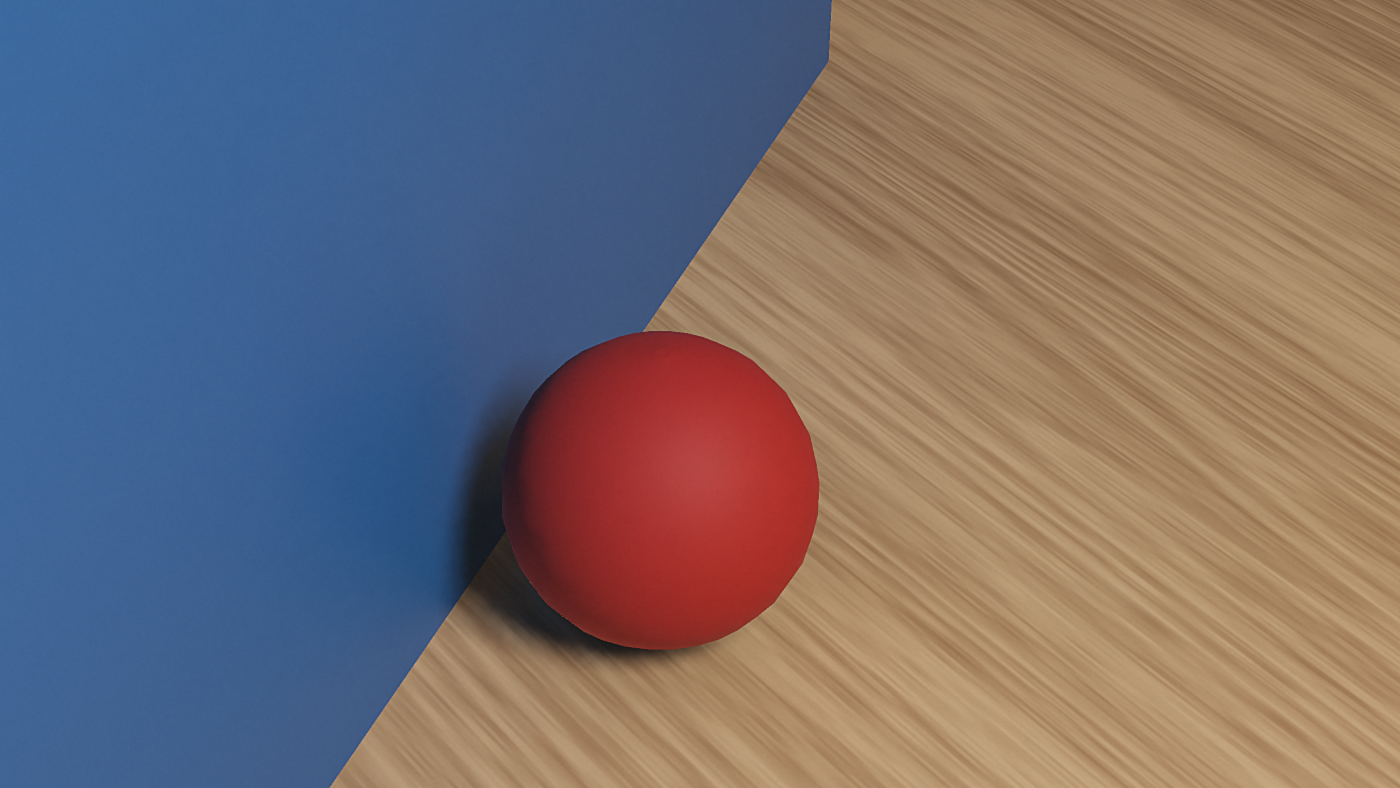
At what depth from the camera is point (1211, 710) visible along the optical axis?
46.9cm

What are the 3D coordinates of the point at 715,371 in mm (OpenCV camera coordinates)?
(2, -3, 458)

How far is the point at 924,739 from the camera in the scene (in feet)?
1.511

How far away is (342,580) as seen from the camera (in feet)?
1.432

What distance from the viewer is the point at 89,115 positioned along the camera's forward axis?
1.099 feet

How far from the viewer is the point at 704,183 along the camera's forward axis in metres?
0.585

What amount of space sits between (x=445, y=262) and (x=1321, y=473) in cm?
16.6

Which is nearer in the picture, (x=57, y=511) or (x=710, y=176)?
(x=57, y=511)

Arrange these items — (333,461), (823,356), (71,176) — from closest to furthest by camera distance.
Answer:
1. (71,176)
2. (333,461)
3. (823,356)

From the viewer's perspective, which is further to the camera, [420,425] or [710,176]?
[710,176]

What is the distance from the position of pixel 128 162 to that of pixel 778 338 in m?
0.230

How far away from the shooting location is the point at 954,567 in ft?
1.640

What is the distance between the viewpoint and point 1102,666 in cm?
47.7

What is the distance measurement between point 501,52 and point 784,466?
0.075 metres

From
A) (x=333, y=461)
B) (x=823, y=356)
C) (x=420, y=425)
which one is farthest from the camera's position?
(x=823, y=356)

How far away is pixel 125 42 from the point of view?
34.0 centimetres

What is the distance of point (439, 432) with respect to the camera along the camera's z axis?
18.30 inches

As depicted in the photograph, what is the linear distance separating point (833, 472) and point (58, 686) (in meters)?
0.196

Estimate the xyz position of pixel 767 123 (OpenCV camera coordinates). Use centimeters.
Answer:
(1.4, -5.5, 62.3)

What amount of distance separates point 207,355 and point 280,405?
27 mm

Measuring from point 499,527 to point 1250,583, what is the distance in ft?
0.403

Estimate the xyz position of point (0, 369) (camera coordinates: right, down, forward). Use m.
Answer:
(-0.075, -0.003, 0.326)

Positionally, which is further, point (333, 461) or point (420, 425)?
point (420, 425)
